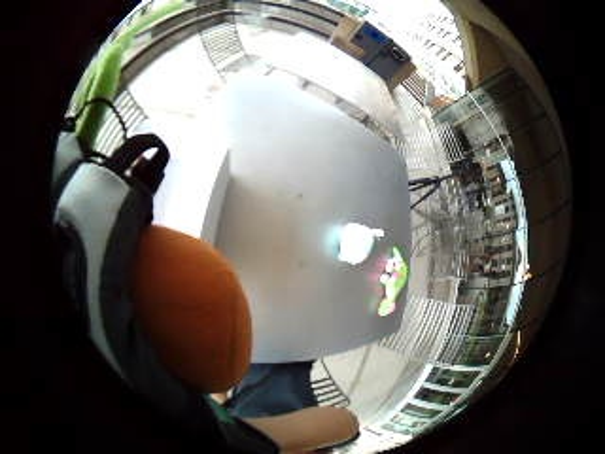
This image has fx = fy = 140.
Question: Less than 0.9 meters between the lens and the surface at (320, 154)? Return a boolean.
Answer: True

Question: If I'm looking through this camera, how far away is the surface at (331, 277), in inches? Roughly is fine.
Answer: 18

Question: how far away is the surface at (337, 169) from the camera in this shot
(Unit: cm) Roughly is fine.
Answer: 51

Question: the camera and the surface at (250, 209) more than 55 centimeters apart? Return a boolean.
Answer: False

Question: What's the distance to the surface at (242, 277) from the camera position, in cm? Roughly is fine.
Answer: 35

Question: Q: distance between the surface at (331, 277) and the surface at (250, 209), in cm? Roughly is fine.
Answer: 33

